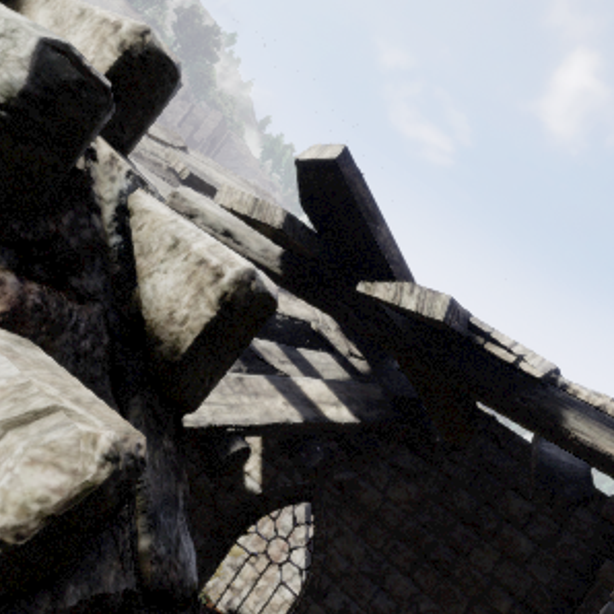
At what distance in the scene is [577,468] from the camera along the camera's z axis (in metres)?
6.24

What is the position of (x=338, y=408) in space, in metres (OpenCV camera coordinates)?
(0.33, 1.01, 6.29)

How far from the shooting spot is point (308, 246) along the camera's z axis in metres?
4.53

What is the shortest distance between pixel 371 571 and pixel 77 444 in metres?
9.95

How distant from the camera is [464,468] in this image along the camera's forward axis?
9780 millimetres

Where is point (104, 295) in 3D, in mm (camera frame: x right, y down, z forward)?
(-424, -16, 1453)

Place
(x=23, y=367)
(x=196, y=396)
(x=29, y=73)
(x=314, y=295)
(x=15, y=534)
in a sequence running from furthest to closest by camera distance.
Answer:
(x=314, y=295)
(x=196, y=396)
(x=29, y=73)
(x=23, y=367)
(x=15, y=534)

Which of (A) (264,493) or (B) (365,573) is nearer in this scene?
(B) (365,573)

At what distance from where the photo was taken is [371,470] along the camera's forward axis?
33.8 feet

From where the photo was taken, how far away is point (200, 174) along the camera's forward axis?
363 inches

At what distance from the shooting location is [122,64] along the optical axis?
5.93 feet

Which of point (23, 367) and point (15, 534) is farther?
point (23, 367)

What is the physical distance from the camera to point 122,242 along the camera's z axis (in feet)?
5.24

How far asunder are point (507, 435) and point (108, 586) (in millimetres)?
9377

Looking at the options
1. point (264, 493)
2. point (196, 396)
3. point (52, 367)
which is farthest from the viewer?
point (264, 493)

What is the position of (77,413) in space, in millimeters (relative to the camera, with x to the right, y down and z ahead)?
(-322, 156, 961)

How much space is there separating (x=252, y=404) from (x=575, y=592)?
20.9ft

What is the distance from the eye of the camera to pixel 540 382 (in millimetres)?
4002

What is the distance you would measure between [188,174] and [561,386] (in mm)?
6072

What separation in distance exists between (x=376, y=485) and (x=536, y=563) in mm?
2662

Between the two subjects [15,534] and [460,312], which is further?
[460,312]

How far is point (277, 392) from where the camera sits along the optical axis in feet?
18.7

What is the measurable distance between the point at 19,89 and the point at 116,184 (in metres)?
0.48
